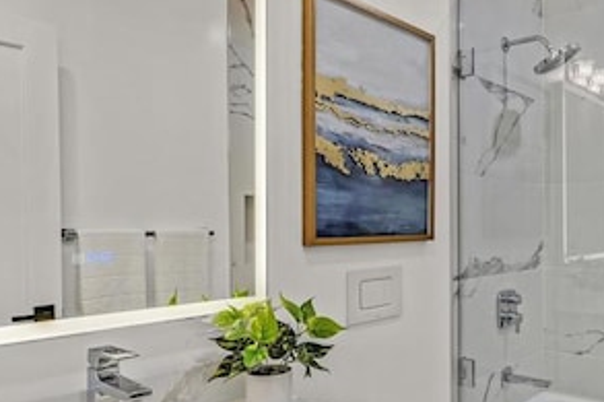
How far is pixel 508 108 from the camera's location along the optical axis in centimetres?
215

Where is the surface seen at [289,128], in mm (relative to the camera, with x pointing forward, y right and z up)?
(1482, -18, 185)

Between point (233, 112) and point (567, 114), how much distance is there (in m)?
1.41

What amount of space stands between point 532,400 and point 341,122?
4.58 feet

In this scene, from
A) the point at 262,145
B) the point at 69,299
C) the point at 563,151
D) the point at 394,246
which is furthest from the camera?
the point at 563,151

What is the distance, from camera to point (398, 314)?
1733 millimetres

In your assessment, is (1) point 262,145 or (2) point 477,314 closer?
(1) point 262,145

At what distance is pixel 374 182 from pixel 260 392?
704mm

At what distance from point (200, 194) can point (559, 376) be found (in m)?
1.67

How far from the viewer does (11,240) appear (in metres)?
1.10

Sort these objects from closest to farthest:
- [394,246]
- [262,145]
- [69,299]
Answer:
[69,299] → [262,145] → [394,246]

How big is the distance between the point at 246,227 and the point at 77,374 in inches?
18.5

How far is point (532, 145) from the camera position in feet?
7.11

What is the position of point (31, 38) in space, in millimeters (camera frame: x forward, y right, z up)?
(1146, -471, 293)

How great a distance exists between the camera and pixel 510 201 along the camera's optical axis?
7.05ft

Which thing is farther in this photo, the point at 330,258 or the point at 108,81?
the point at 330,258

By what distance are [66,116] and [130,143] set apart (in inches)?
5.2

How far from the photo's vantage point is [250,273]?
140 centimetres

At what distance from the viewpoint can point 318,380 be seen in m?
1.50

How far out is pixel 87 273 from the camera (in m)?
1.18

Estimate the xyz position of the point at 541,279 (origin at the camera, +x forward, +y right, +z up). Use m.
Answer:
(2.20, 1.03, -0.34)

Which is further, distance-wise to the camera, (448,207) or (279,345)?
(448,207)

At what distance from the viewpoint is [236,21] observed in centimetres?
141
